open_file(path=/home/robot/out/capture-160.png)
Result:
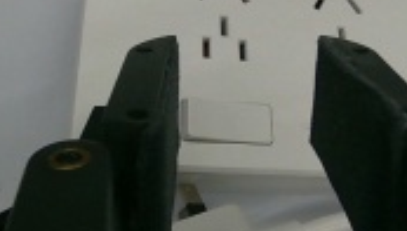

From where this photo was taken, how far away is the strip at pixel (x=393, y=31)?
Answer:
18.7 cm.
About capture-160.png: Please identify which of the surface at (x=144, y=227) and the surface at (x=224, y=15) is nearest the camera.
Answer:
The surface at (x=144, y=227).
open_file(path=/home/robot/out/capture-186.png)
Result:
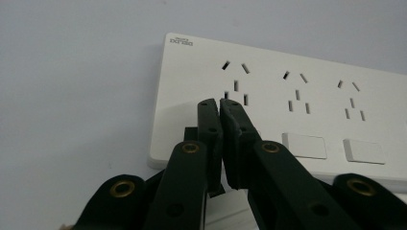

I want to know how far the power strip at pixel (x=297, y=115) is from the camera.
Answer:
13.3 cm.
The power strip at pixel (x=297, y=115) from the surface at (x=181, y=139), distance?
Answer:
7.5 cm.
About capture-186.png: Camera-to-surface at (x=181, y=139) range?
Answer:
11.5 cm.
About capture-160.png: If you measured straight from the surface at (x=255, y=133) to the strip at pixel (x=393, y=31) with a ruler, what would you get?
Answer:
7.0 cm.
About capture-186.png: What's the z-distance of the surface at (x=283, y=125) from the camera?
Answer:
12.9 cm.
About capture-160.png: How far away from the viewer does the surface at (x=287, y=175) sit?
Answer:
16.2 cm.
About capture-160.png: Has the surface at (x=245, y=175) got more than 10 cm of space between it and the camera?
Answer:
Yes.
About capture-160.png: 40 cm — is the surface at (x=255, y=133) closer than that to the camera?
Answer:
Yes.
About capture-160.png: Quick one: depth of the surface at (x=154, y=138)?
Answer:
7.6 cm.
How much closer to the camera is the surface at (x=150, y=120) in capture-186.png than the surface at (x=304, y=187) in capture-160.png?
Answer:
3.4 cm.
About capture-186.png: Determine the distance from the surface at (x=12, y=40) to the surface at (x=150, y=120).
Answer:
10.8 cm.
